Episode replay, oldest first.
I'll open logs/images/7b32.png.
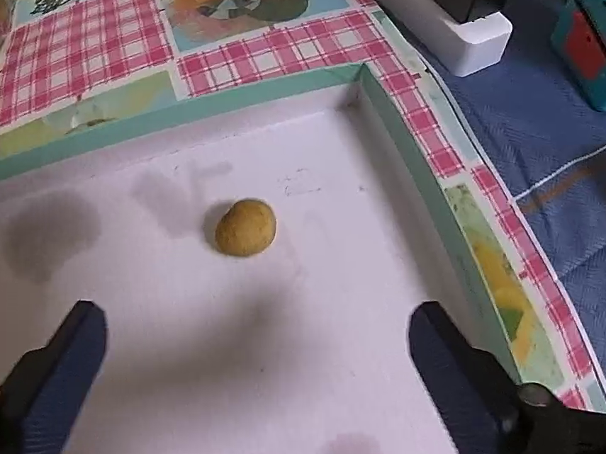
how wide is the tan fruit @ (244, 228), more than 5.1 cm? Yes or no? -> No.
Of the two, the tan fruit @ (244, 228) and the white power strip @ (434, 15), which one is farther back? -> The white power strip.
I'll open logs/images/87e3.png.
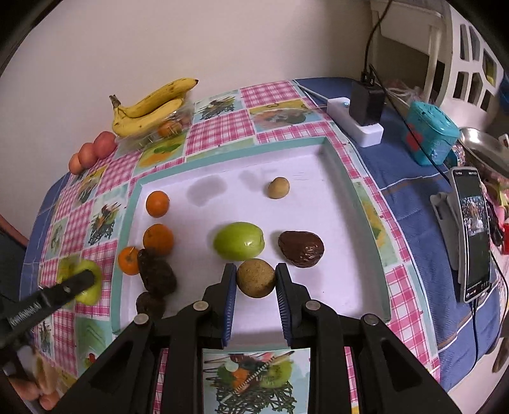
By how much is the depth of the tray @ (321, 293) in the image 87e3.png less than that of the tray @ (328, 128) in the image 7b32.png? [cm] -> 4.8 cm.
